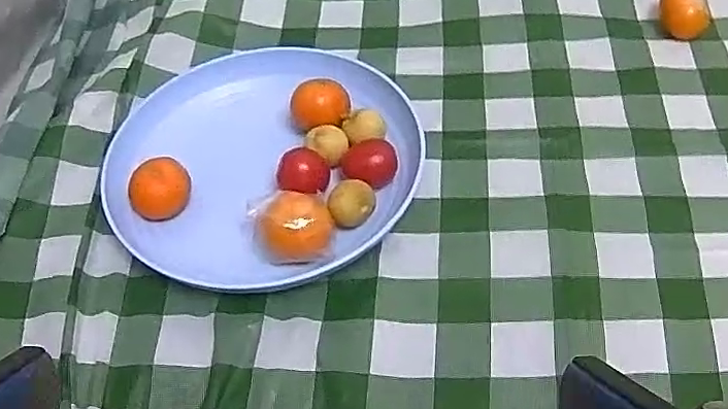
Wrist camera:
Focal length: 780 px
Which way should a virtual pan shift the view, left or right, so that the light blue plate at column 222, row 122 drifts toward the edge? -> Right
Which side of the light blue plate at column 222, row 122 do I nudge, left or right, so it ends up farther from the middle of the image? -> Right
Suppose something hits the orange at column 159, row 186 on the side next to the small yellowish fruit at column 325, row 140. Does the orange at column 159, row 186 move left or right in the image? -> Left
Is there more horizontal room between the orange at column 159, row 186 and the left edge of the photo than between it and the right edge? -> No
